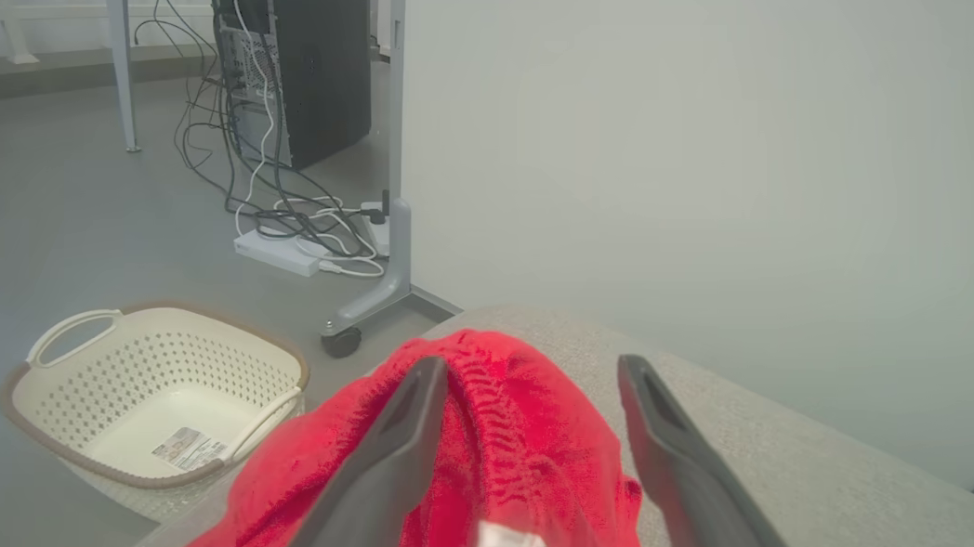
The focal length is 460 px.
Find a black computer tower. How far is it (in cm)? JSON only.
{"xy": [310, 24], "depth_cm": 117.6}
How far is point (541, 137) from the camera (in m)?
0.602
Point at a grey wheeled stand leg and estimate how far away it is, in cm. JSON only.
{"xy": [125, 66], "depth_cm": 107.1}
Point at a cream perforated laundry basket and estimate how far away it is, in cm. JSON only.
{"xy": [153, 405], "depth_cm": 61.0}
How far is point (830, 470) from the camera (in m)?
0.289
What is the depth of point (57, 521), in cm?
49.7
